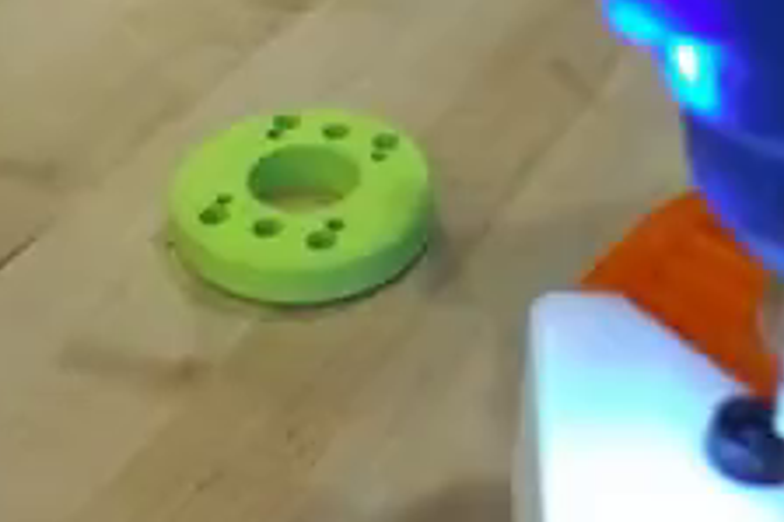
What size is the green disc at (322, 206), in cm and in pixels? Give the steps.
True size ≈ 8.5 cm
Endpoints: (173, 206), (432, 206)
Size in pixels = 432 − 173 = 259 px
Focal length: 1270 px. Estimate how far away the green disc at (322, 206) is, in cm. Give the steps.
Distance = focal length × true size / size in pixels = 1270 × 8.5 / 259 = 41.7 cm
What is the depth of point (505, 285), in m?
0.418
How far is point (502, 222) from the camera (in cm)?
44.3
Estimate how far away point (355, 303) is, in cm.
40.8
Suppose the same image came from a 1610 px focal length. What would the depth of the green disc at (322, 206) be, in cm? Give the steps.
Distance = focal length × true size / size in pixels = 1610 × 8.5 / 259 = 52.8 cm
